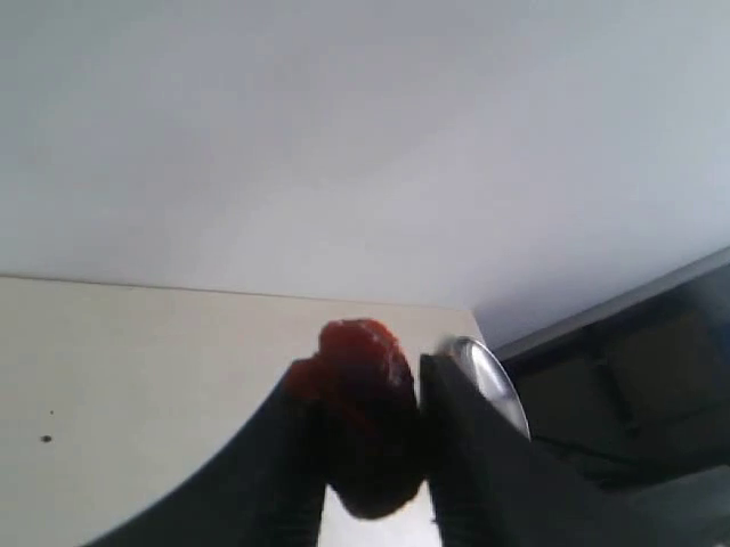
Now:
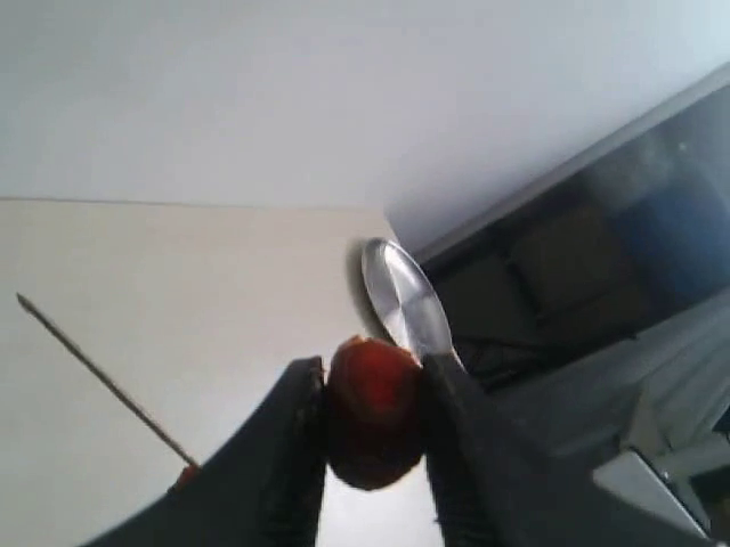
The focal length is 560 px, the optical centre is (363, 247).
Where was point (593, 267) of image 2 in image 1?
[695, 380]
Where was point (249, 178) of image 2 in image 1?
[361, 281]
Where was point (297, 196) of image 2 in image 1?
[397, 295]
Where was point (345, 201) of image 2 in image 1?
[438, 300]
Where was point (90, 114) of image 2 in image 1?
[260, 238]
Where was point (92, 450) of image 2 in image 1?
hidden
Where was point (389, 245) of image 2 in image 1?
[476, 345]
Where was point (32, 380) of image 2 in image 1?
[193, 437]
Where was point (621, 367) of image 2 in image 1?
[718, 495]
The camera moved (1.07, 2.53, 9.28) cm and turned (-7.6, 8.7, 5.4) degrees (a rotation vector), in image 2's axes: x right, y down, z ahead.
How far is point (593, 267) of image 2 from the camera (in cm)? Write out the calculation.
Match in image 1: (695, 380)
Lens distortion: small
Corrected for the turn = (695, 380) rotated by (7.6, -8.7, -5.4) degrees = (591, 272)
Parallax in y = 272 - 267 = 5 px, too small to triangulate
Depth ≈ 331.0 cm
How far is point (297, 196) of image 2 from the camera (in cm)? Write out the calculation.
Match in image 1: (397, 295)
Lens distortion: small
Corrected for the turn = (397, 295) rotated by (7.6, -8.7, -5.4) degrees = (313, 221)
Parallax in y = 221 - 196 = 25 px
Pixels from centre = 221 - 247 = -26 px
Depth = (focal length * move down - pixels from centre * move ahead) / parallax = (560 * 2.53 - (-26) * 9.28) / 25 = (1416.8 - (-241.28)) / 25 = 1658.08 / 25 = 66.3 cm
